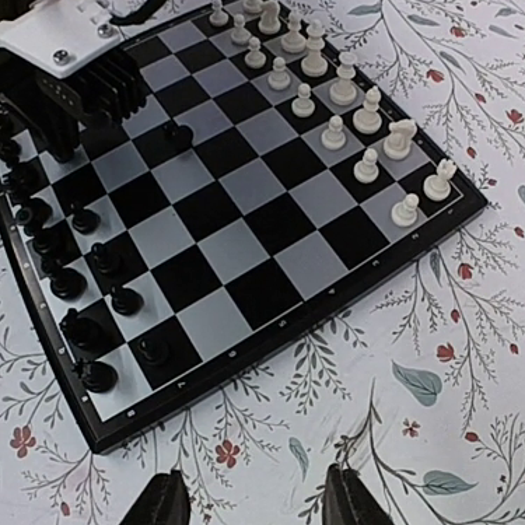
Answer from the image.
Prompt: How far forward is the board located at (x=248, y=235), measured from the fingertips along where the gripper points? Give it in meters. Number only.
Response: 0.195

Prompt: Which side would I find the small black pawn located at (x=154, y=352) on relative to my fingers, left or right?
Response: left

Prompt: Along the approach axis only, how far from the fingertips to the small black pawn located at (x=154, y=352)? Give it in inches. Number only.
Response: 5.2

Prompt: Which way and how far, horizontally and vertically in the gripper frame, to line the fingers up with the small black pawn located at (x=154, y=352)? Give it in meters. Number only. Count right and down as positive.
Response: [-0.048, 0.063]

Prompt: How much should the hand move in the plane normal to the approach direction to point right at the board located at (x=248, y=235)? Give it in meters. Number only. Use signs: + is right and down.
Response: [0.001, 0.026]

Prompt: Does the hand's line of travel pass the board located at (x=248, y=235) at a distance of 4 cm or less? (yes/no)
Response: yes

